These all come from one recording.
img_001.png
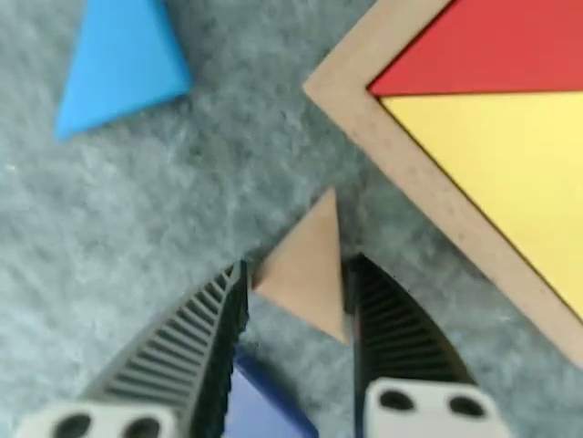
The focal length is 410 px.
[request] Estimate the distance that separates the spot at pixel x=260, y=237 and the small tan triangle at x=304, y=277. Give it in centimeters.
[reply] ~1.7 centimetres.
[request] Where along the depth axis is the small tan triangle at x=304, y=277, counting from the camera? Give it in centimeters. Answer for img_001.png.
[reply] ~11.6 centimetres.
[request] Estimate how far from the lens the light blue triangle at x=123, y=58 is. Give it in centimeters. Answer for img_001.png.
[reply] ~8.8 centimetres.
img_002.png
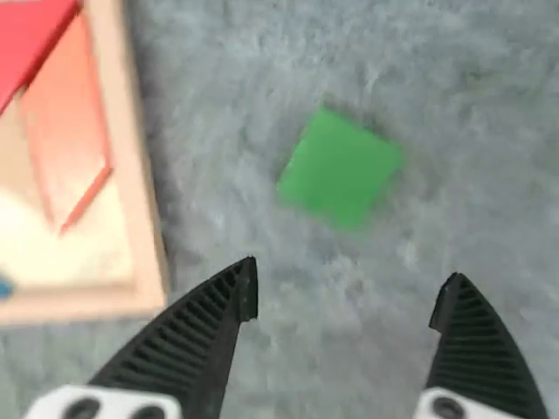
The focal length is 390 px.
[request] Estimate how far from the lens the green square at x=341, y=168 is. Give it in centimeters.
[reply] ~14.2 centimetres.
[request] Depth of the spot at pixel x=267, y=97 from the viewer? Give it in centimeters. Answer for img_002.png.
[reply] ~14.5 centimetres.
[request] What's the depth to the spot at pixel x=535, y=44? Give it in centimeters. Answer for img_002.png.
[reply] ~14.3 centimetres.
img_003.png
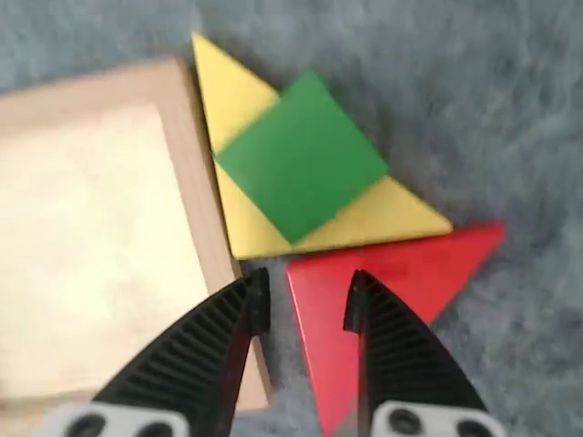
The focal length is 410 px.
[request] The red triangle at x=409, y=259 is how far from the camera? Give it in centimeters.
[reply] ~13.0 centimetres.
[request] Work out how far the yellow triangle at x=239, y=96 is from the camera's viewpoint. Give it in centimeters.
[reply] ~12.0 centimetres.
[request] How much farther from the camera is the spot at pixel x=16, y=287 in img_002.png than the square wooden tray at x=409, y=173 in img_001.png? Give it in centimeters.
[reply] 5.9 centimetres.
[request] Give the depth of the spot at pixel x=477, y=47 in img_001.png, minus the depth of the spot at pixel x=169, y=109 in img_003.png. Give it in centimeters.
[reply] -3.5 centimetres.
